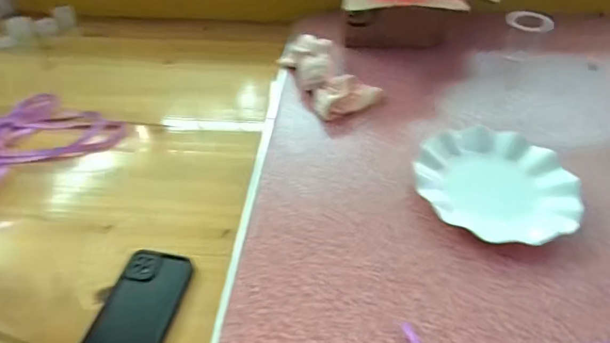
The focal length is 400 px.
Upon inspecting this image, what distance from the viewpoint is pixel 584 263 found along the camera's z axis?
0.423 meters

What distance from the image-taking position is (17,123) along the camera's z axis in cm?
63.3

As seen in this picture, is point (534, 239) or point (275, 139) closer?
point (534, 239)

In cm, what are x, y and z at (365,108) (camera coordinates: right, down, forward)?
(9.9, -10.3, 65.1)

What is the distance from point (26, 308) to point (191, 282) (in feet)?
0.628

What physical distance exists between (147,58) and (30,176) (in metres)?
0.403

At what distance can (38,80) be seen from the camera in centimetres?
82.2

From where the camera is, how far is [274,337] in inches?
15.10

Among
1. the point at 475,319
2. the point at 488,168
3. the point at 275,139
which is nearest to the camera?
the point at 475,319

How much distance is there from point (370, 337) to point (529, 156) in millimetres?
314

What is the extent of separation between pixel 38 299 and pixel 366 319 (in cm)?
37.4

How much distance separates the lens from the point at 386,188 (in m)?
0.513

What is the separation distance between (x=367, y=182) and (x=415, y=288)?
0.509ft

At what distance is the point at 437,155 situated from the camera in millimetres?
512

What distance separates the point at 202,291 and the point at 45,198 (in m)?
0.336

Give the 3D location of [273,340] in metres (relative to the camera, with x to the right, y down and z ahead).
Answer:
(-0.030, 0.162, 0.380)

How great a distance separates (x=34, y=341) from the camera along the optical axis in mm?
449

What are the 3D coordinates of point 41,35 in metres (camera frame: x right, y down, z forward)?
(-0.548, -0.283, 0.827)

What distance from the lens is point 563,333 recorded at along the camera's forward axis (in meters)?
0.372

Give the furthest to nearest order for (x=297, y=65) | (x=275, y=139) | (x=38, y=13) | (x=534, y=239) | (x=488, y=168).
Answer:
(x=38, y=13), (x=297, y=65), (x=275, y=139), (x=488, y=168), (x=534, y=239)

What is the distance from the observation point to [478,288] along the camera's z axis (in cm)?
40.8

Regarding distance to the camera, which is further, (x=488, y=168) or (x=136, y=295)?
(x=488, y=168)

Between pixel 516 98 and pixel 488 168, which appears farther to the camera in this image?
pixel 516 98
